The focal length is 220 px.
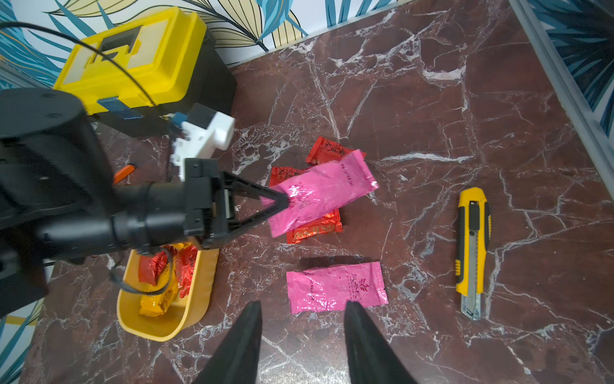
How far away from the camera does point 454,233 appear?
12.15 inches

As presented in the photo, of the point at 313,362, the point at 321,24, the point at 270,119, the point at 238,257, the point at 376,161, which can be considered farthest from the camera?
the point at 321,24

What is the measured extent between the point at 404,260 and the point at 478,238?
0.313 feet

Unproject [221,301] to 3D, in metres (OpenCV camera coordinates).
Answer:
(-0.147, 0.191, 0.394)

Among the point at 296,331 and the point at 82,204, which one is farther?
the point at 296,331

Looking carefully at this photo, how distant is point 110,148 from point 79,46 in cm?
26.0

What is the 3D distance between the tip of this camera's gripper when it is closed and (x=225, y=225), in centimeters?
12.9

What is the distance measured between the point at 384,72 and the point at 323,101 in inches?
5.02

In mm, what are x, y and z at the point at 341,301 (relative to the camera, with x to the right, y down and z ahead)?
(56, 147, 302)

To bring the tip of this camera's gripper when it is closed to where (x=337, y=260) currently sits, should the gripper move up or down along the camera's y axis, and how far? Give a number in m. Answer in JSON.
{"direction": "down", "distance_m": 0.057}

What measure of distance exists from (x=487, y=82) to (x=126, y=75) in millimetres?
613

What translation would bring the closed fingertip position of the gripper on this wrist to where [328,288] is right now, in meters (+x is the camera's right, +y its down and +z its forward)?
(0.038, 0.082, 0.212)

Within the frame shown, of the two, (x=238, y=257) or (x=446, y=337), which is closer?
(x=446, y=337)

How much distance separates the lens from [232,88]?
1.733 ft

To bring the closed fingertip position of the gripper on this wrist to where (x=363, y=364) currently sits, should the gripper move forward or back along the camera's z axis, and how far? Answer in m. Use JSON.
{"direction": "back", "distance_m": 0.024}

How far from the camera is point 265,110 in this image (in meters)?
0.49

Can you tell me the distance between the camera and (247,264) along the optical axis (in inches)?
15.68

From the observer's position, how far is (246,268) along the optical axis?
1.302ft

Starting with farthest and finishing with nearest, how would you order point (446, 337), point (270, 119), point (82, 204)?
point (270, 119), point (446, 337), point (82, 204)

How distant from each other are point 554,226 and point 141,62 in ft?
2.17

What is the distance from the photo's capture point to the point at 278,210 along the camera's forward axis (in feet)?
0.79

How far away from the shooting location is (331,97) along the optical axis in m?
0.45

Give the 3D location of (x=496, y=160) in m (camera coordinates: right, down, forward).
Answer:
(0.288, -0.039, 0.318)

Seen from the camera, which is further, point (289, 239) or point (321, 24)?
point (321, 24)

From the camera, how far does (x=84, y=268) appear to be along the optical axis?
0.54 m

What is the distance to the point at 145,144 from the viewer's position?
60.3cm

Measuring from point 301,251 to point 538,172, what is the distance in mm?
357
